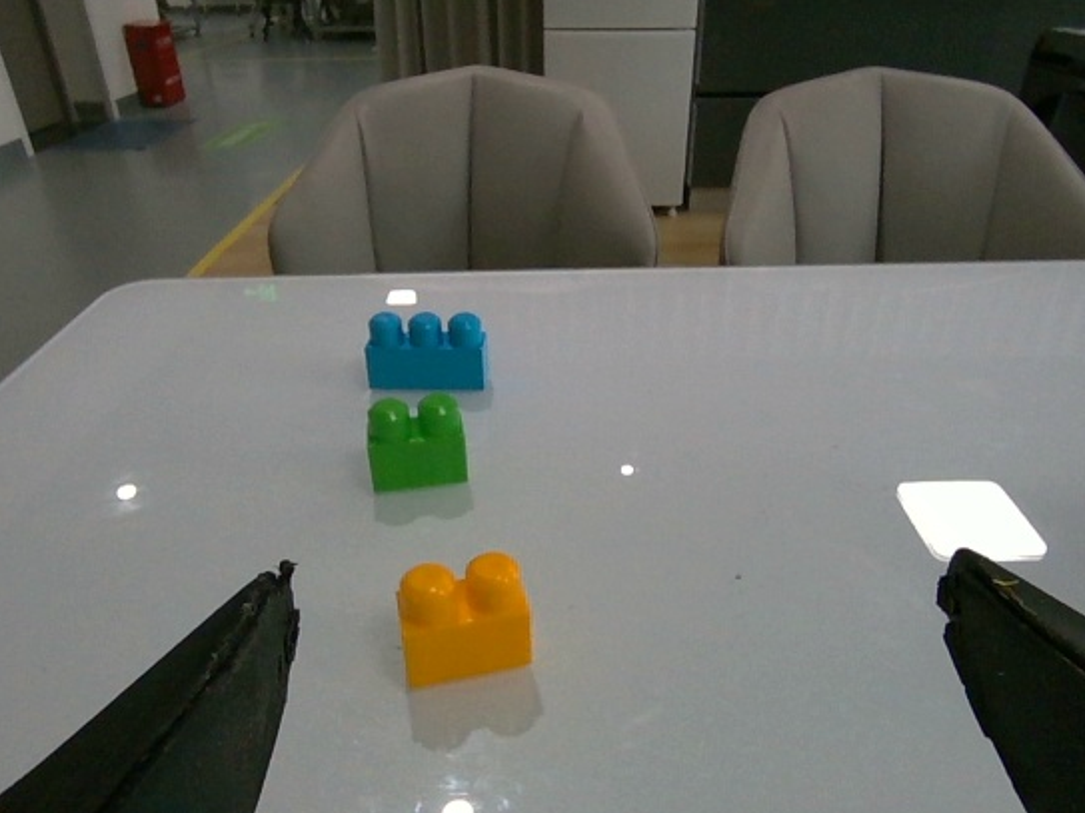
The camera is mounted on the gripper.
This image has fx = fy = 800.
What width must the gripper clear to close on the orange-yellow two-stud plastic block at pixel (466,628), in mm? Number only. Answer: 61
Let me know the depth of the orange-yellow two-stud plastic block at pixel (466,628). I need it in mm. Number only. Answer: 383
